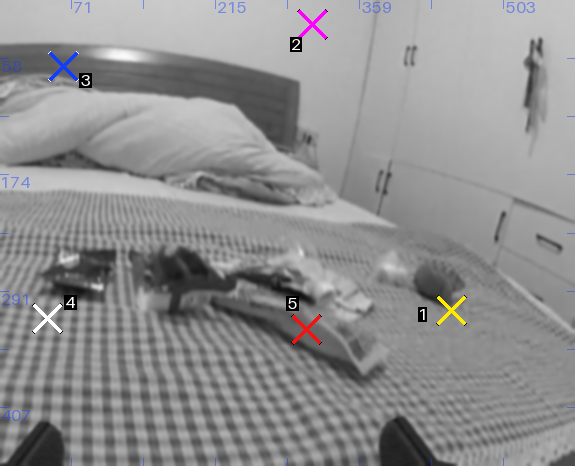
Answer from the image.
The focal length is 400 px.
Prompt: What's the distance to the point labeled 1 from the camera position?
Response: 0.615 m

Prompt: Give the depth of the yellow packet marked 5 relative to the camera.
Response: 0.343 m

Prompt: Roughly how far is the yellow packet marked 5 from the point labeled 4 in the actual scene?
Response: 0.224 m

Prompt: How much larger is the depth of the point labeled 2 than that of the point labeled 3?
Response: 0.549 m

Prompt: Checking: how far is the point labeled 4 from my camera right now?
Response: 0.275 m

